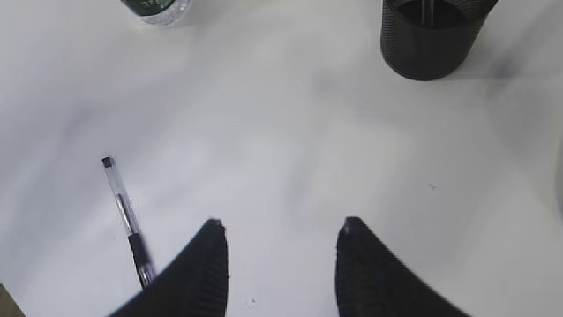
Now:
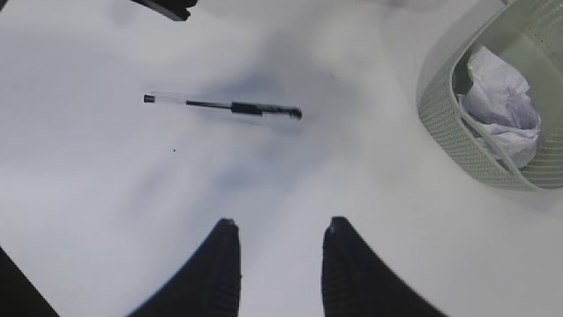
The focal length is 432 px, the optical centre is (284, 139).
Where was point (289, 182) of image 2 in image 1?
out of view
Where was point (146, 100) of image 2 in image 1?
hidden
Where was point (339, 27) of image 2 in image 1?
[431, 120]
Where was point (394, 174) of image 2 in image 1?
[541, 312]
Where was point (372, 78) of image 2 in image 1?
[487, 179]
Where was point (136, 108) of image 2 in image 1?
hidden
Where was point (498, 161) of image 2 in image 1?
out of view
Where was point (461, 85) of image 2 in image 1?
out of view
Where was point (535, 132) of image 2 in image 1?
out of view
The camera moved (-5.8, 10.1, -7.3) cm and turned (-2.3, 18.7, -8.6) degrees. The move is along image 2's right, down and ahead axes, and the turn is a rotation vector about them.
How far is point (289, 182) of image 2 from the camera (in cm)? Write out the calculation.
In image 1: out of view, so can't triangulate
Depth ≈ 43.6 cm
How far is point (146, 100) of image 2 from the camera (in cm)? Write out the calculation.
In image 1: hidden, so can't triangulate
Depth ≈ 42.9 cm
